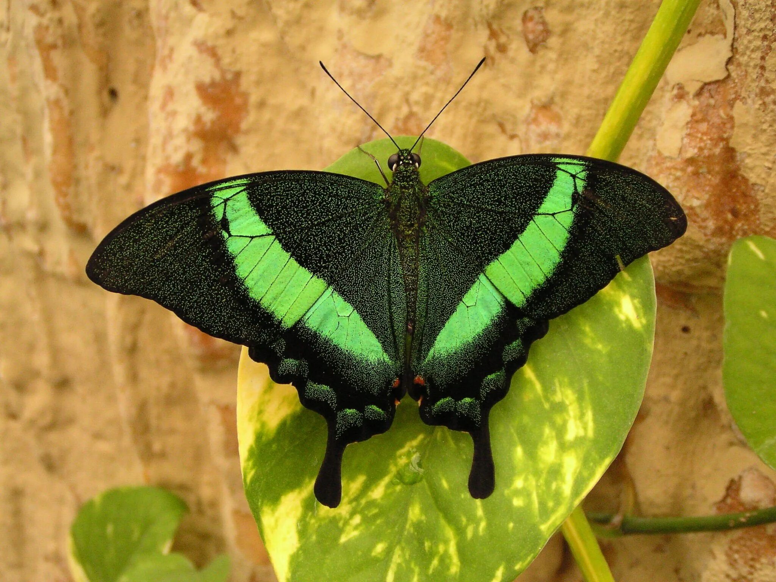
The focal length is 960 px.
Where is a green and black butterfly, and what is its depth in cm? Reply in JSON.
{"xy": [393, 280], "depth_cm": 15.2}
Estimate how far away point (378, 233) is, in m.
0.154
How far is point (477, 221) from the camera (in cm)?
14.9
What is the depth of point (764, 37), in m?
0.155
